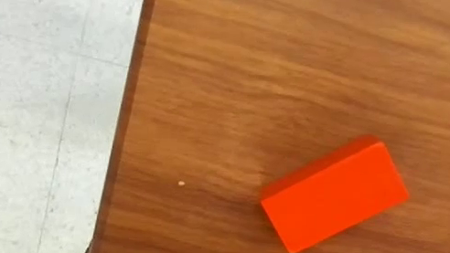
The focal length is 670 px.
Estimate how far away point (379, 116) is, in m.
0.323
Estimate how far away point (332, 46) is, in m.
0.316
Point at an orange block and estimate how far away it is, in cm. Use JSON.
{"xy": [344, 189], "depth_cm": 30.4}
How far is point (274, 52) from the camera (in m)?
0.318
